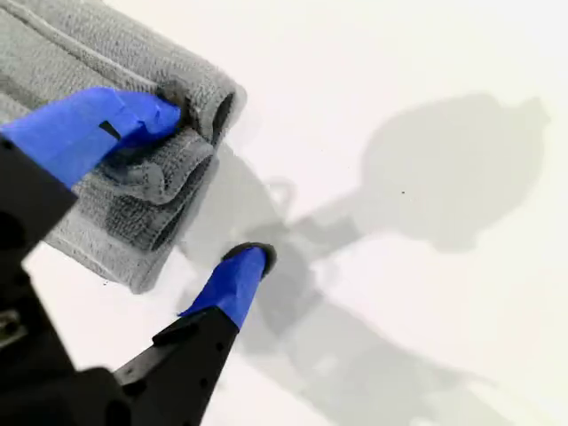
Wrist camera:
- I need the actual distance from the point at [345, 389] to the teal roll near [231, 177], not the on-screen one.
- I don't see a teal roll.
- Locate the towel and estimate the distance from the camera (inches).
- [98, 53], 5.4 inches
